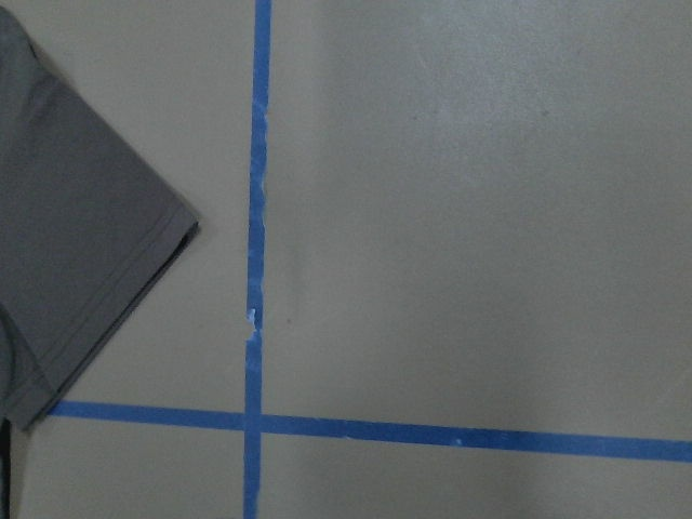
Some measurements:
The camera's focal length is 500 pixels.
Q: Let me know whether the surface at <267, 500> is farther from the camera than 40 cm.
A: no
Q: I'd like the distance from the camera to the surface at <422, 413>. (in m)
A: 0.26 m
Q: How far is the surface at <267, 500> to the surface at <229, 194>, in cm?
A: 17 cm
